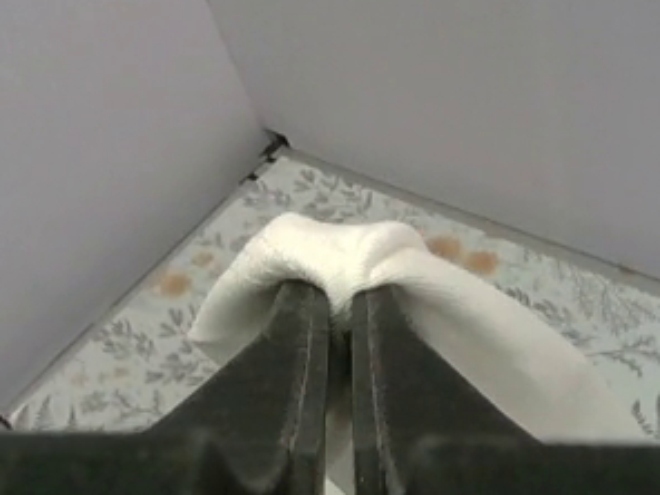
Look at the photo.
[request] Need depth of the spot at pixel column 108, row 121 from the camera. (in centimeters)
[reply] approx. 83.3 centimeters
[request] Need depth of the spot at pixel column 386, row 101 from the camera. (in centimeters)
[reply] approx. 79.9 centimeters
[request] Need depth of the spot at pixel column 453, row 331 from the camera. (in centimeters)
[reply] approx. 14.7 centimeters
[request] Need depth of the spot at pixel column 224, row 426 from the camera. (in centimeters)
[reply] approx. 8.2 centimeters
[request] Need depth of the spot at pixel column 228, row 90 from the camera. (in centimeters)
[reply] approx. 93.5 centimeters
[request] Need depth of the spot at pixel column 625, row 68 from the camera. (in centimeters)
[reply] approx. 59.4 centimeters
